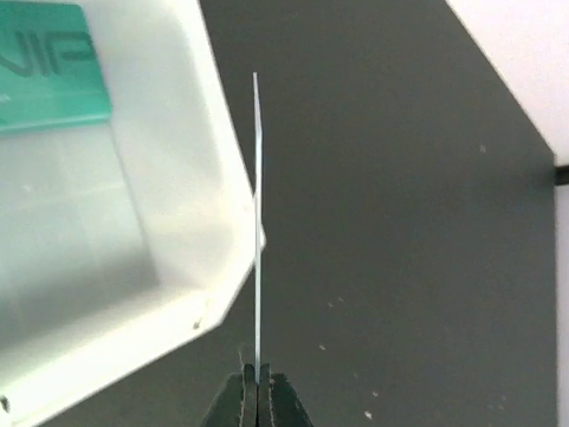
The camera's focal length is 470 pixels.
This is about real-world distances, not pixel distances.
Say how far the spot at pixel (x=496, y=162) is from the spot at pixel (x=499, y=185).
Best guess: 3.0 cm.
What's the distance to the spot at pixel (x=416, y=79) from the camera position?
Looks like 49.7 cm.
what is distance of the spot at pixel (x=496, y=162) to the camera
Estimated at 63.5 cm.
